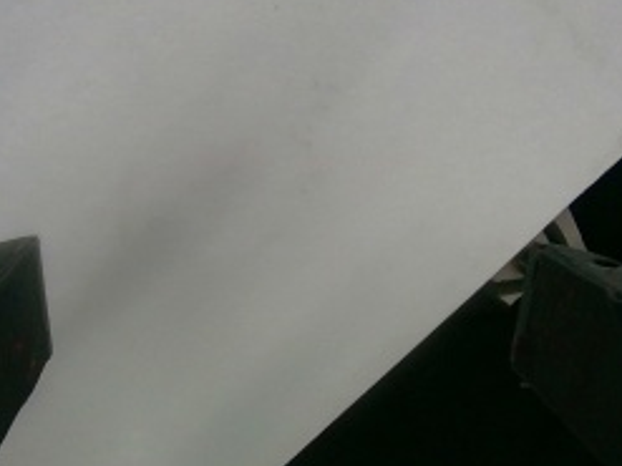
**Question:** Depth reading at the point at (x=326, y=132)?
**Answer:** approximately 9 in

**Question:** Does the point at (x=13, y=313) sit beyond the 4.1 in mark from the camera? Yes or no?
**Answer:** no

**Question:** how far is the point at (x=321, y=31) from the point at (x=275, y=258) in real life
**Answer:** approximately 4 in

